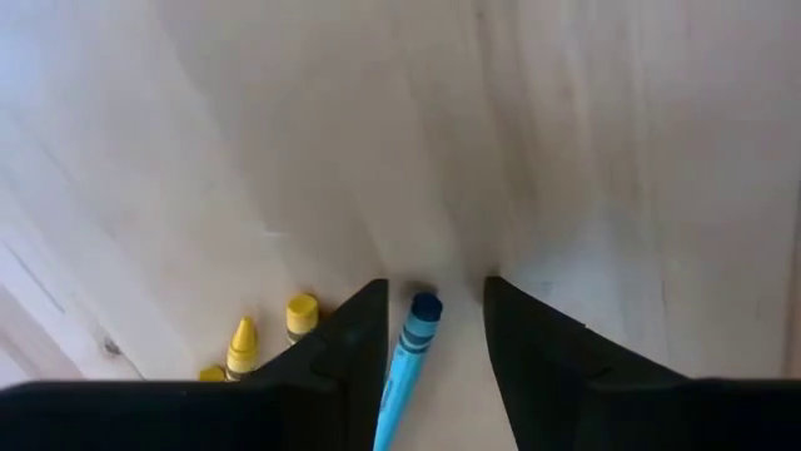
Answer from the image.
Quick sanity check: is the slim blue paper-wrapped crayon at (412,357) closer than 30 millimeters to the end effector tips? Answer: yes
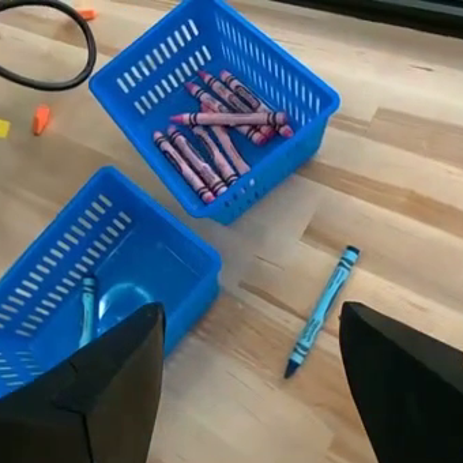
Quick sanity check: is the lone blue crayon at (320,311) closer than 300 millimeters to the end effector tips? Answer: yes
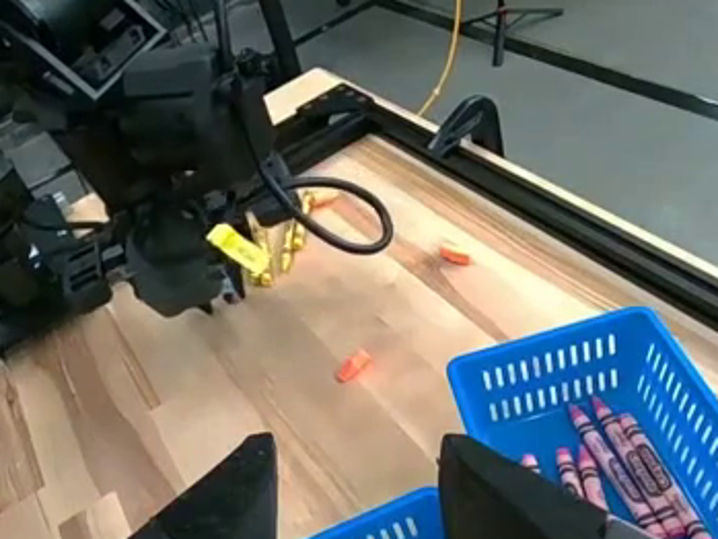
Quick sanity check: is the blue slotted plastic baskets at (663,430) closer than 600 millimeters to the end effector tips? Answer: yes
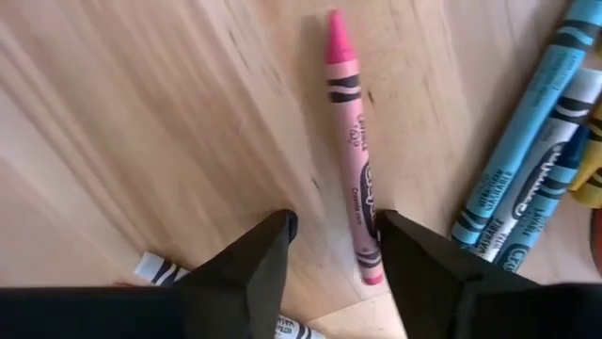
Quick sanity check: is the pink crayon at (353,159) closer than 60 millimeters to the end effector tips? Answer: yes
